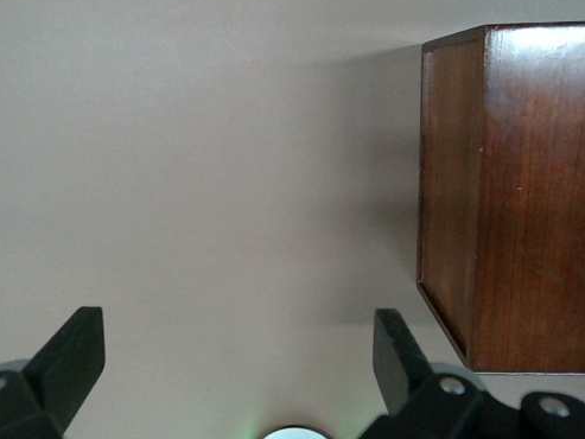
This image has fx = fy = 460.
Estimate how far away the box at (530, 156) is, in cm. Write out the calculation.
True size ≈ 33.8 cm
Opposite edges: (530, 25), (530, 371)
Size in pixels = 371 − 25 = 346 px
Distance = focal length × true size / size in pixels = 460 × 33.8 / 346 = 44.9 cm
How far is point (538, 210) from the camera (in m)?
0.431
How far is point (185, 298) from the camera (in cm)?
69.4
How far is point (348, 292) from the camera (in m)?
0.678
